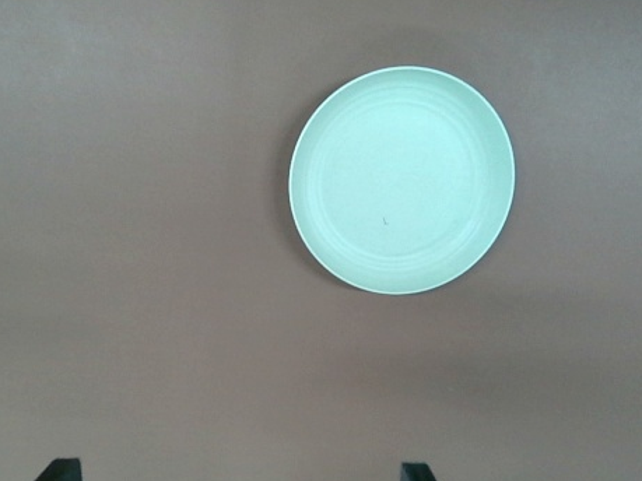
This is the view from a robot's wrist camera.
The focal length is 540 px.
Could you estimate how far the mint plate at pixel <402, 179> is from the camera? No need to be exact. The camera is 22 inches from the mint plate at pixel <402, 179>.
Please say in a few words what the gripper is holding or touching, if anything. Nothing
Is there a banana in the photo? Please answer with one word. No
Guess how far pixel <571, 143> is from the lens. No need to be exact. About 23 inches.
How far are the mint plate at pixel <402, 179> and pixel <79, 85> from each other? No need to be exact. 13 inches
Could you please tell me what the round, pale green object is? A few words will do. A plate
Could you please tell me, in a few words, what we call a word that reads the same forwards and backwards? A palindrome
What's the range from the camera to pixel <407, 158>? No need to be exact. I'd say 22 inches.
